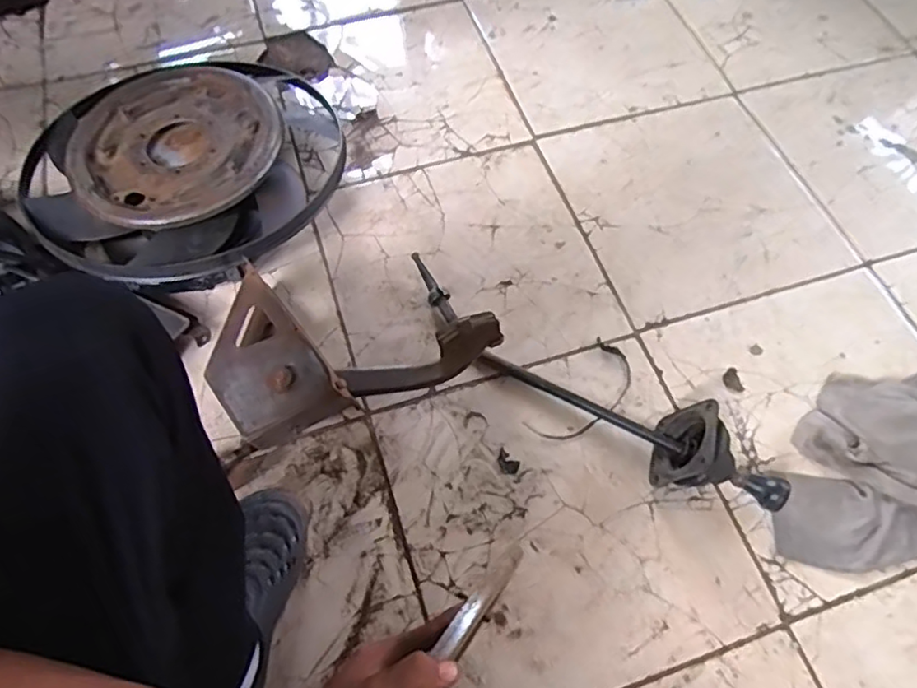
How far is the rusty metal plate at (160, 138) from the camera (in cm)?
86.1
